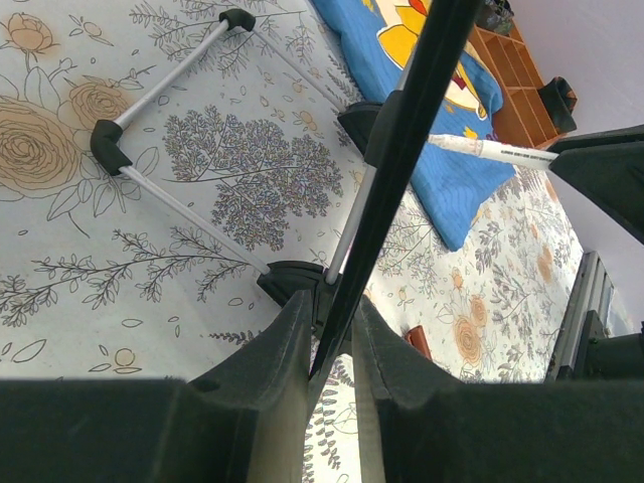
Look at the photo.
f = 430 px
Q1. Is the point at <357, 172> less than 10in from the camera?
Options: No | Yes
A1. No

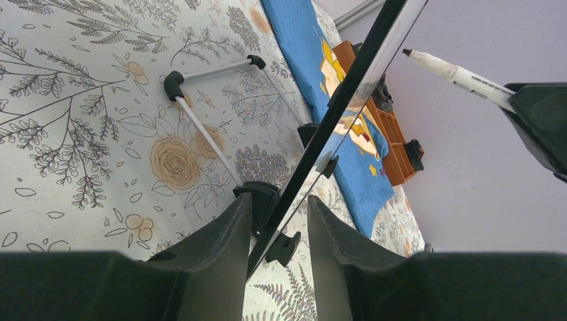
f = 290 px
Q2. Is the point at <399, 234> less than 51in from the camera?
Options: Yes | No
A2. Yes

